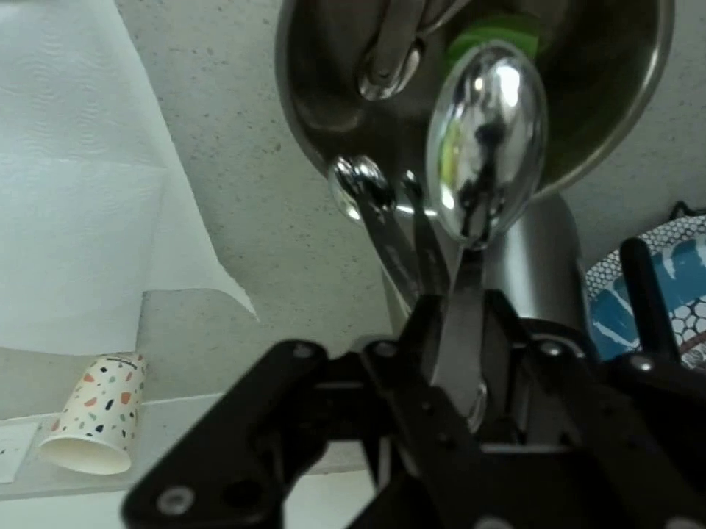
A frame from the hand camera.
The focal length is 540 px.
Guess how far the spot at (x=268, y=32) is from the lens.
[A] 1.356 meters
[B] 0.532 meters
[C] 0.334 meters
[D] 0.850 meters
[C]
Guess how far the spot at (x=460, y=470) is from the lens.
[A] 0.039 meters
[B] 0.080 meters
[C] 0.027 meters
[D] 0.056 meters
[B]
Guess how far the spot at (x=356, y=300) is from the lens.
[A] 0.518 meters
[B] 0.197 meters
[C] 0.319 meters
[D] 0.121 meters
[A]
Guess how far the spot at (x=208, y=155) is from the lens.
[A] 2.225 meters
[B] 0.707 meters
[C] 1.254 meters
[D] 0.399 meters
[D]
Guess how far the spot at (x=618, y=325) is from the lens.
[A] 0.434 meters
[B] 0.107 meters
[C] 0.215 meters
[A]
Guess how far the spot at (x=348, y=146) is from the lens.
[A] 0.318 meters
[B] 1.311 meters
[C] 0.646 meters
[A]
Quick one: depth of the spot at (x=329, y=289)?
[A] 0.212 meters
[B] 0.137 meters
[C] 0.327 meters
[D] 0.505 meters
[D]
